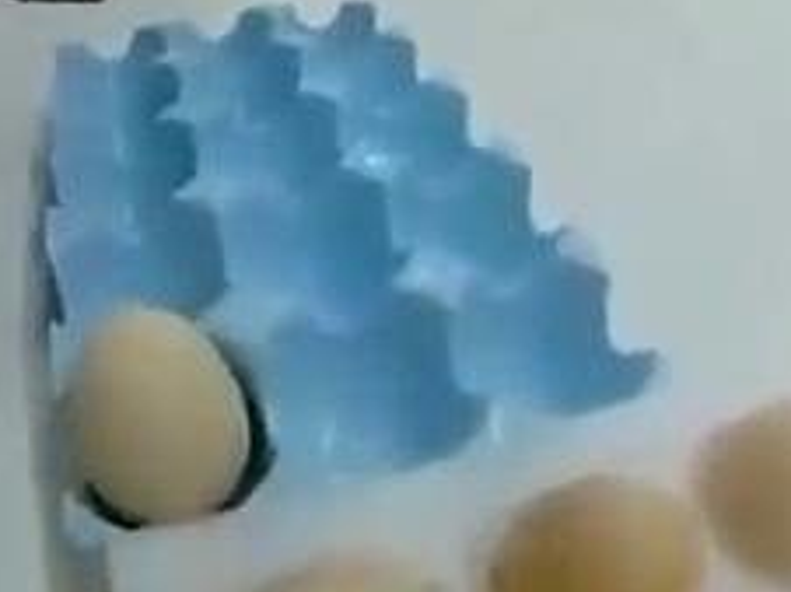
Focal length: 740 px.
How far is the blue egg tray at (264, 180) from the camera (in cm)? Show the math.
Physical size ≈ 14.0 cm
Opposite edges: (54, 291), (529, 204)
Apparent size = √((529 - 54)² + (291 - 204)²) = 483 px
Depth = focal length · physical size / apparent size = 740 · 14.0 / 483 = 21.4 cm
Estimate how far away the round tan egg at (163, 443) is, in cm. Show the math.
Physical size ≈ 4.5 cm
Opposite edges: (128, 308), (183, 518)
Apparent size = √((183 - 128)² + (518 - 308)²) = 217 px
Depth = focal length · physical size / apparent size = 740 · 4.5 / 217 = 15.3 cm
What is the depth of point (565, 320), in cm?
18.8
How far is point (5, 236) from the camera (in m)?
0.255
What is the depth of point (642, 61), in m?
0.359
